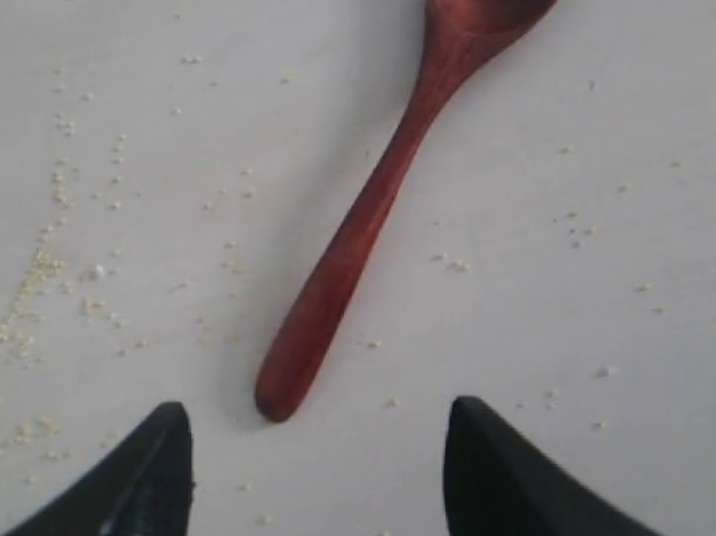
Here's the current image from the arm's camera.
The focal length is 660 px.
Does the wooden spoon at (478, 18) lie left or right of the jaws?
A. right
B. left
A.
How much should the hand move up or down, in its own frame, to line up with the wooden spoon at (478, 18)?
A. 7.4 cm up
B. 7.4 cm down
A.
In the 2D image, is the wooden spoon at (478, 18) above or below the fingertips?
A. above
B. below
A.
